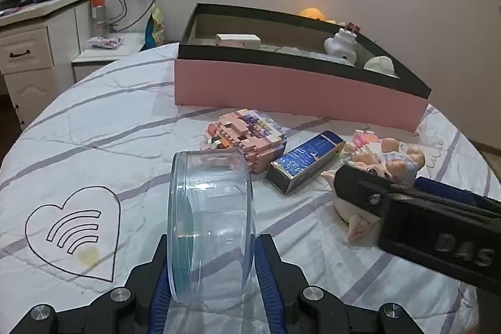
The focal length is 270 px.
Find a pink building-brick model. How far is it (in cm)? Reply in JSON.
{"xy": [250, 131], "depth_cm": 18.3}
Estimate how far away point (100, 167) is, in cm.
17.0
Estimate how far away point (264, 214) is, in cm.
15.4
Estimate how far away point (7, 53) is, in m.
0.777
